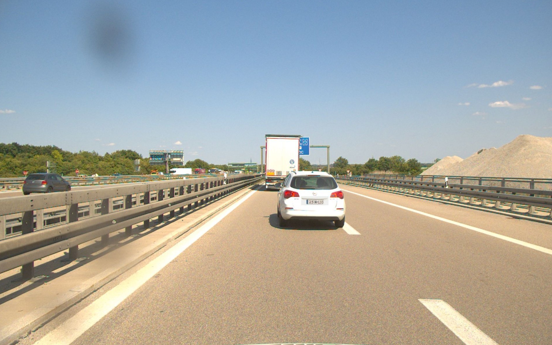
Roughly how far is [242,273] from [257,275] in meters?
0.25

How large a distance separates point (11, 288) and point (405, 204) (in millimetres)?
19045

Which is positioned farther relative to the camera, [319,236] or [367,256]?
[319,236]

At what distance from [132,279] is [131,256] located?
4.47 feet

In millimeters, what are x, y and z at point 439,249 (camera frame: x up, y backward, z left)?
(-1463, -9351, -3261)

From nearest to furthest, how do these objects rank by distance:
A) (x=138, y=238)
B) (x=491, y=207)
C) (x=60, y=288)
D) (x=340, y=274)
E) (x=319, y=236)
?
1. (x=60, y=288)
2. (x=340, y=274)
3. (x=138, y=238)
4. (x=319, y=236)
5. (x=491, y=207)

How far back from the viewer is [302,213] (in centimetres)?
1132

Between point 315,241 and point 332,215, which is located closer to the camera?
point 315,241

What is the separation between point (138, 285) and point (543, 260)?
270 inches

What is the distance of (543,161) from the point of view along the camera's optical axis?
74.7m

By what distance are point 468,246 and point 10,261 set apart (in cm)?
844

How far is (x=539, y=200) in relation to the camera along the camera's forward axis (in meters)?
15.9

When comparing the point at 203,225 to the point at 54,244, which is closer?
the point at 54,244

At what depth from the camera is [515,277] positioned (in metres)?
6.84

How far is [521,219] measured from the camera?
49.9 feet

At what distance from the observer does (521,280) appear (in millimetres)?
6714

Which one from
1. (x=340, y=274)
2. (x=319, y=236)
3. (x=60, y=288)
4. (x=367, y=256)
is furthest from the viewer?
(x=319, y=236)

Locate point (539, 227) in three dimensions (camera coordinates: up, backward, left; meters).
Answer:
(-1.47, -13.09, -7.39)

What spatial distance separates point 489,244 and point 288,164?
81.1 feet

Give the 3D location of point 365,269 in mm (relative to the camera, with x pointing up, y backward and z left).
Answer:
(-1441, -7330, -1405)

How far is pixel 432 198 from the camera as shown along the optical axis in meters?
25.9

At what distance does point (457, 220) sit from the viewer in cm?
1491

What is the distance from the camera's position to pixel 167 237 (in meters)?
10.0
